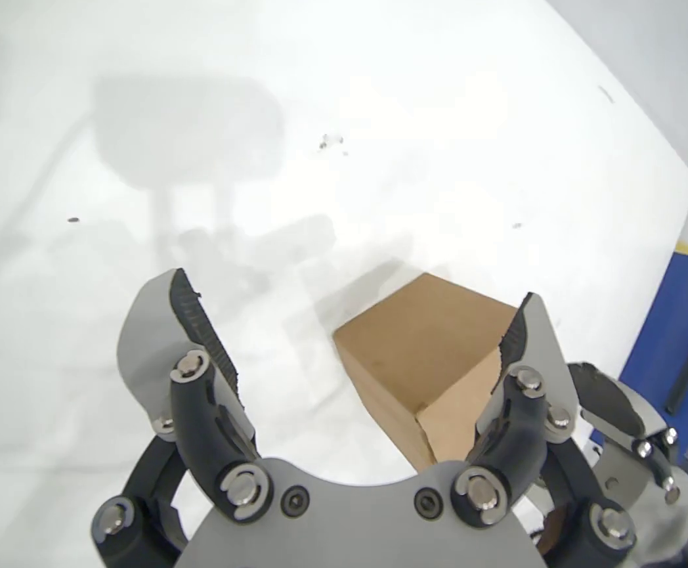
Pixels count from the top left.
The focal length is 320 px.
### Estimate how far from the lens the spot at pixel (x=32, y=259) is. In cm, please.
roughly 12.0 centimetres

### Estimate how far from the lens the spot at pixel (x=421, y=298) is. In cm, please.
roughly 19.5 centimetres

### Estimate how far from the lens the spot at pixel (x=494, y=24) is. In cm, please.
roughly 17.7 centimetres

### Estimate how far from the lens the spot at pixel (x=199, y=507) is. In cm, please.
roughly 19.5 centimetres

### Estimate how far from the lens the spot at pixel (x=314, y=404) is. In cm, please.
roughly 21.0 centimetres

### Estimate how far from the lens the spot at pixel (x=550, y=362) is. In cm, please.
roughly 8.9 centimetres

